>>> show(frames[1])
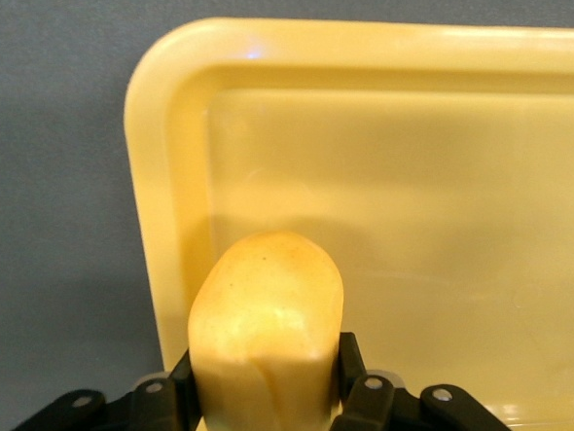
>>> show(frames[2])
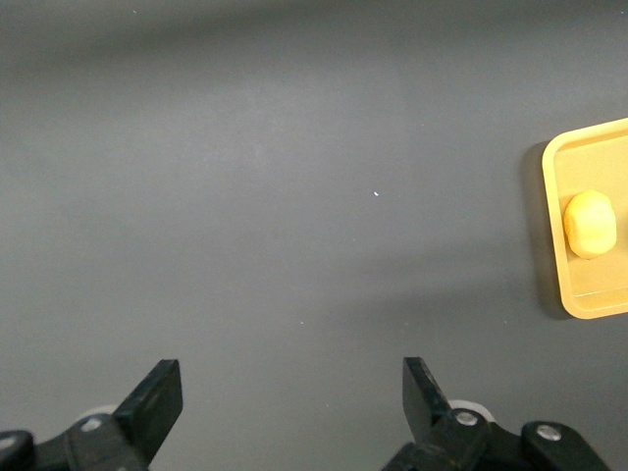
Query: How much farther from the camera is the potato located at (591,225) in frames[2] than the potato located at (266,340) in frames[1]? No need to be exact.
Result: 368 mm
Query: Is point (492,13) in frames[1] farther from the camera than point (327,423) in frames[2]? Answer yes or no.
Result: no
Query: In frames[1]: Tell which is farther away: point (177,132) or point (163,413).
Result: point (177,132)
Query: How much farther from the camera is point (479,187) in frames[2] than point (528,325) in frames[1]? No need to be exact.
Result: 328 mm
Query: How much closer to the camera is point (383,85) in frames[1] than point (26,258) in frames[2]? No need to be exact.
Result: 440 mm
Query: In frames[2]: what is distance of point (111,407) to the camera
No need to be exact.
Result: 614 mm
